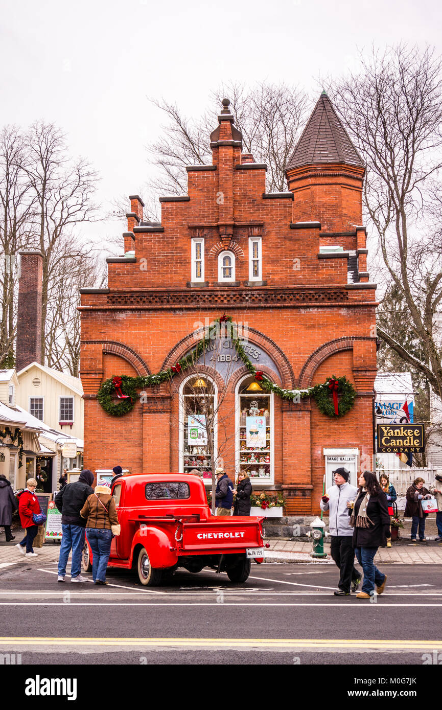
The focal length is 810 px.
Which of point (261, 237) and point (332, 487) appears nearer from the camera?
point (332, 487)

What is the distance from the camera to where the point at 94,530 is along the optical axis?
12608 millimetres

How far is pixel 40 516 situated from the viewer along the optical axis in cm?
1700

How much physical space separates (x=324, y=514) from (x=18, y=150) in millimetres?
29268

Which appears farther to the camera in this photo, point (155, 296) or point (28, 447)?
point (28, 447)

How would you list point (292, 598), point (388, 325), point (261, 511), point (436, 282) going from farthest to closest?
point (388, 325) → point (436, 282) → point (261, 511) → point (292, 598)

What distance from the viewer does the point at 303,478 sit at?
21.6 meters

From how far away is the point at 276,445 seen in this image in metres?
22.1

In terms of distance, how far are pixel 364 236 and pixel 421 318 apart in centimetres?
466

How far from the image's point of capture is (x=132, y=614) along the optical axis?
9.44 m

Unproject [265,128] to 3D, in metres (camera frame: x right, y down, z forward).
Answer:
(2.27, -11.41, 40.69)

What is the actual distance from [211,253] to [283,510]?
737cm

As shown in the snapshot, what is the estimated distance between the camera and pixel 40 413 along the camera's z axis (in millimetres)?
42246

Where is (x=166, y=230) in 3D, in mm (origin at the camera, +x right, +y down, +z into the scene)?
(-1530, -3507, 22797)

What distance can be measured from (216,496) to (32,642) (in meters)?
11.7

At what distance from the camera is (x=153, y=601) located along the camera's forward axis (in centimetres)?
1065

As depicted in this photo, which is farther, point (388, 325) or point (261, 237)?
point (388, 325)

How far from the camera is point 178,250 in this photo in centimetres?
2278

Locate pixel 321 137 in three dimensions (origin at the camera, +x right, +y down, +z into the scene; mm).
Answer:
(3638, -7848, 29175)

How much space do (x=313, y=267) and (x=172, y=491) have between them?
10012 millimetres

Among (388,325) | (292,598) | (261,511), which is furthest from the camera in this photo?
(388,325)

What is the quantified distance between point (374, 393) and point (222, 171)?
7512mm

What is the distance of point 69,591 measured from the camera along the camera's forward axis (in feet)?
38.8
